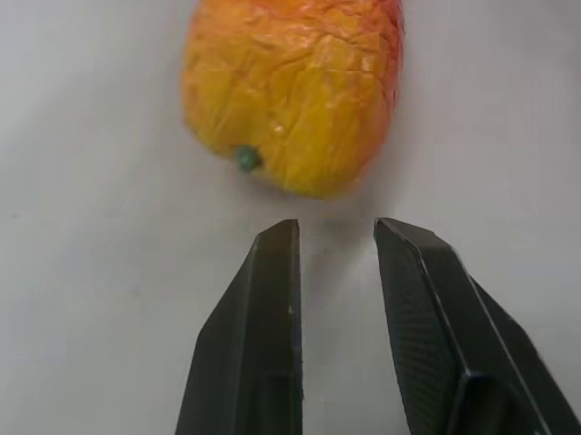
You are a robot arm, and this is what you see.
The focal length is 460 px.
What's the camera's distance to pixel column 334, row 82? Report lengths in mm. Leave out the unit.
90

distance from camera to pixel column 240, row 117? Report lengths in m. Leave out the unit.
0.097

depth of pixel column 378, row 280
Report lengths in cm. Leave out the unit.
10.6

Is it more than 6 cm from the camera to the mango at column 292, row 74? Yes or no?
yes

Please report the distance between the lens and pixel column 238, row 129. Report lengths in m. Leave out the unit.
0.099

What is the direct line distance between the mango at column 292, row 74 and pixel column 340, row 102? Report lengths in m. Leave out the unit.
0.012

